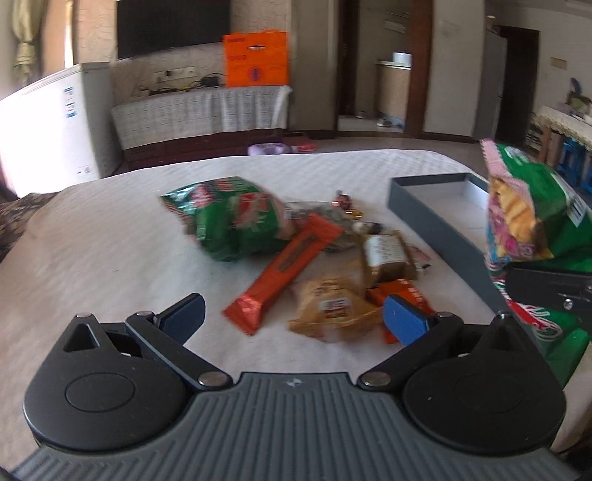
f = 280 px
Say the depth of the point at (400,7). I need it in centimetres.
about 267.6 cm
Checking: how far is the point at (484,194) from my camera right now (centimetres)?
about 36.3 cm
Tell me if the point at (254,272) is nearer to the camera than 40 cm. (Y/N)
Y
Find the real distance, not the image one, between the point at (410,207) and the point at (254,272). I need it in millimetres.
about 201 mm
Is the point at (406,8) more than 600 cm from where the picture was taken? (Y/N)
N
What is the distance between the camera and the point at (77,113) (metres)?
about 1.196 m
